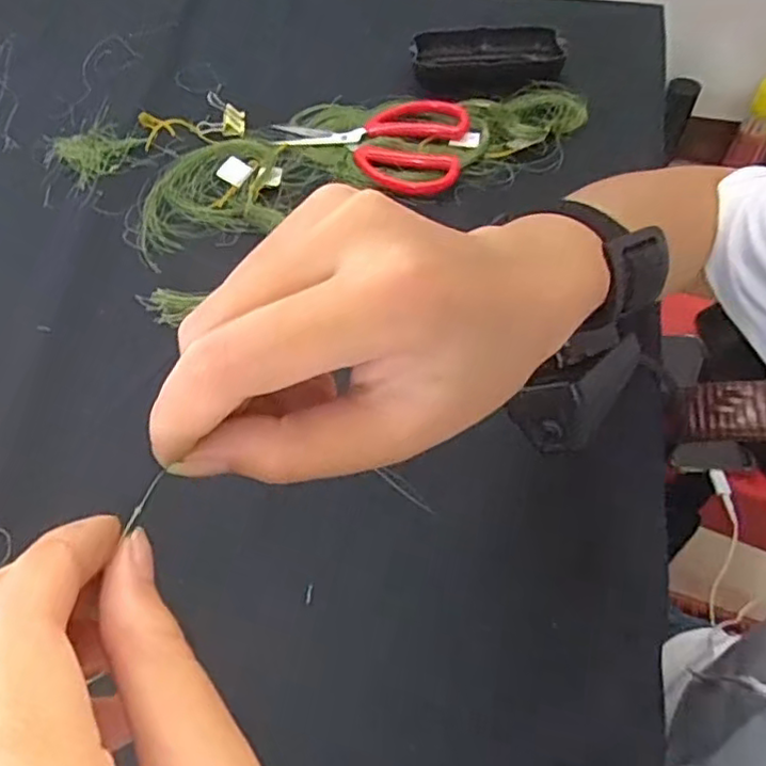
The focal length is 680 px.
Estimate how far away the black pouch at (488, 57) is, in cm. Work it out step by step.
Edges: (412, 66), (566, 55)
Physical span parallel to the image plane ≈ 11.7 cm
Apparent span = √((566 - 412)² + (66 - 55)²) = 154 px
Distance from the camera = focal length × physical span / apparent span = 680 × 11.7 / 154 = 51.7 cm
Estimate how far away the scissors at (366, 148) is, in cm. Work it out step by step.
Edges: (283, 144), (479, 134)
Physical span parallel to the image plane ≈ 13.8 cm
Apparent span = √((479 - 283)² + (144 - 134)²) = 196 px
Distance from the camera = focal length × physical span / apparent span = 680 × 13.8 / 196 = 47.9 cm
